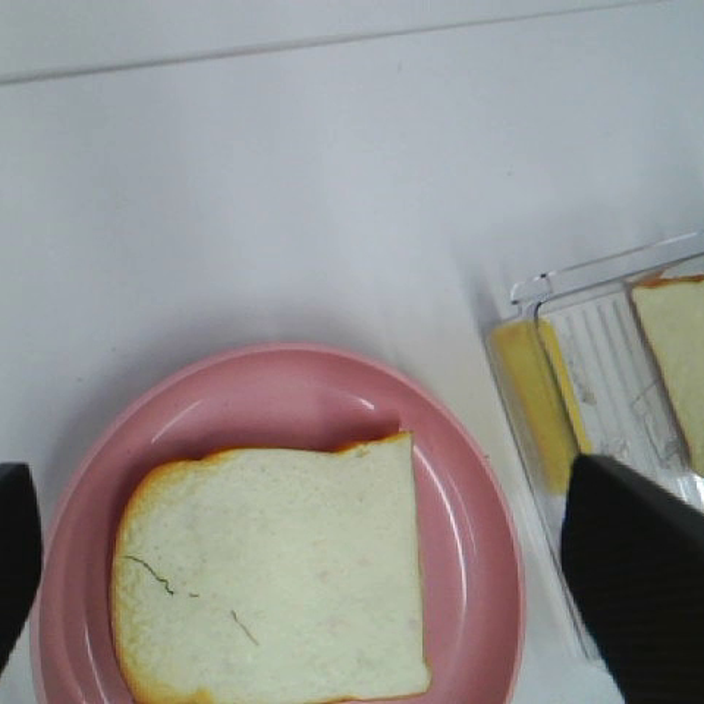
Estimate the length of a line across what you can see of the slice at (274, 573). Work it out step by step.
Real span ≈ 12.9 cm
Edge pixels: (112, 586), (418, 563)
Span in the image = sqrt((418 - 112)^2 + (586 - 563)^2) = 307 px
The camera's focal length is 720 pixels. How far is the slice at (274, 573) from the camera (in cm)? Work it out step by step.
Depth = focal length * real span / span in the image = 720 * 12.9 / 307 = 30.3 cm
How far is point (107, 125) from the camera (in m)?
0.330
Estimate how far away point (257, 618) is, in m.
0.294
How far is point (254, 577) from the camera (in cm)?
29.7
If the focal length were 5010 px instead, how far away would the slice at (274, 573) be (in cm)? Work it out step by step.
Depth = focal length * real span / span in the image = 5010 * 12.9 / 307 = 210.5 cm
